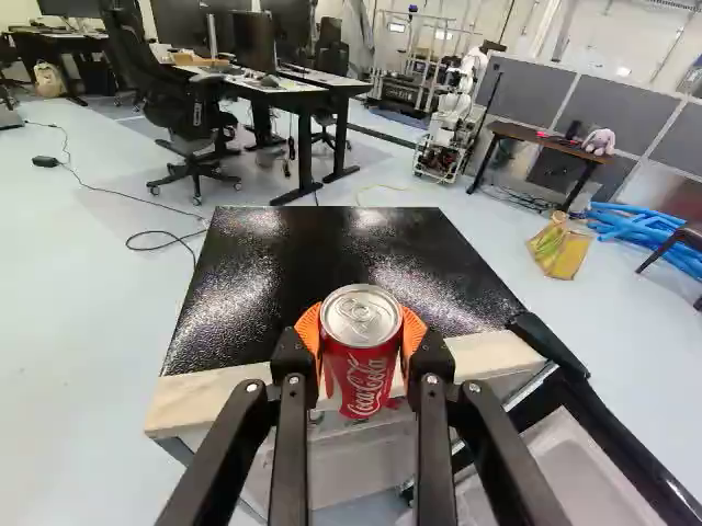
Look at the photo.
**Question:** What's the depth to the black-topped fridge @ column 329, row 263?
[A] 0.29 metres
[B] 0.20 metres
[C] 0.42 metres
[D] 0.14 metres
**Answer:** [C]

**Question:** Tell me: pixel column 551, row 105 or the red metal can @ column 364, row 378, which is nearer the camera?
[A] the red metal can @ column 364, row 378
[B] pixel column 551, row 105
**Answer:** [A]

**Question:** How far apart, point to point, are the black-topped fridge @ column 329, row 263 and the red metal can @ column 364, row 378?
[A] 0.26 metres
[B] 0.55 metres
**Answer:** [A]

